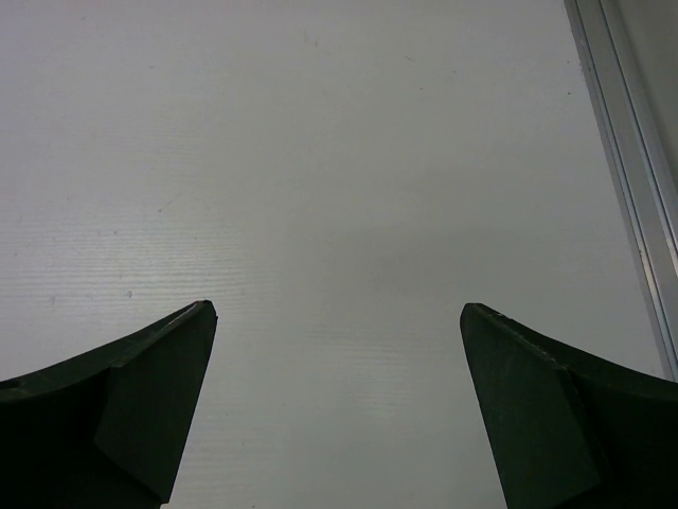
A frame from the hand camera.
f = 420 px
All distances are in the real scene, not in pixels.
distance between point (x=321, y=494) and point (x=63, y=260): 24.3 cm.
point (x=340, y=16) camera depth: 40.1 cm.
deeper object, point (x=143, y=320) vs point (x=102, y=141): Point (x=102, y=141).
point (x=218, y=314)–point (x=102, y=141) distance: 17.5 cm.
